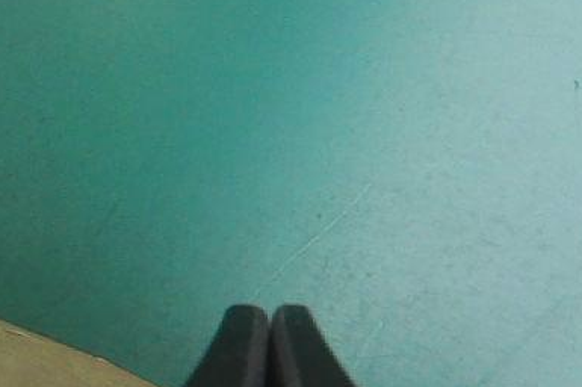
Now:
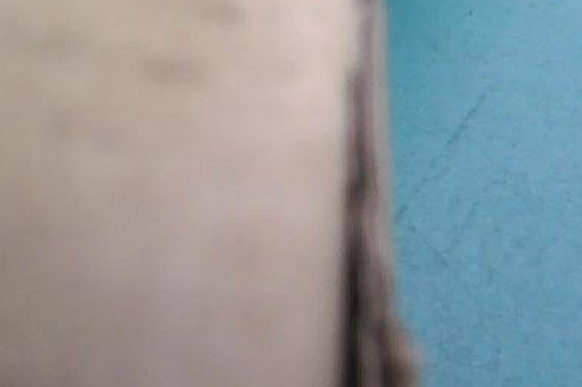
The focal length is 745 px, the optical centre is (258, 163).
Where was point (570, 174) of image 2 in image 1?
[245, 162]
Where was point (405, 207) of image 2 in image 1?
[120, 203]
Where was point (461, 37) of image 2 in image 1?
[178, 51]
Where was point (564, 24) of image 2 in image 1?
[261, 29]
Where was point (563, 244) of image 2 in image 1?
[230, 219]
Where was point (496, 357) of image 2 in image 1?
[170, 310]
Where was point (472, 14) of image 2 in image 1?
[189, 29]
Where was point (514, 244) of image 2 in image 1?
[195, 223]
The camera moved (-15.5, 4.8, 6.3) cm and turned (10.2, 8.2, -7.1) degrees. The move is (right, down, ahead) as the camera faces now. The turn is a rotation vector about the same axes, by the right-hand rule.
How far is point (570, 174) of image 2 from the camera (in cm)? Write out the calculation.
In image 1: (245, 162)
Lens distortion: small
Without the rotation = (245, 162) rotated by (-10.2, -8.2, 7.1) degrees = (128, 288)
Disparity in x = 128 - 570 = -442 px
Pixels from centre = 128 - 258 = -130 px
Depth = (focal length × move right - pixels from centre × move ahead) / disparity = (745 × (-15.5) - (-130) × 6.3) / (-442) = (-11547.5 - (-819)) / (-442) = -10728.5 / (-442) = 24.3 cm
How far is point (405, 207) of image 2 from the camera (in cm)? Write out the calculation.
In image 1: (120, 203)
Lens distortion: small
Without the rotation = (120, 203) rotated by (-10.2, -8.2, 7.1) degrees = (-12, 317)
Disparity in x = -12 - 405 = -417 px
Pixels from centre = -12 - 258 = -270 px
Depth = (focal length × move right - pixels from centre × move ahead) / disparity = (745 × (-15.5) - (-270) × 6.3) / (-417) = (-11547.5 - (-1701)) / (-417) = -9846.5 / (-417) = 23.6 cm
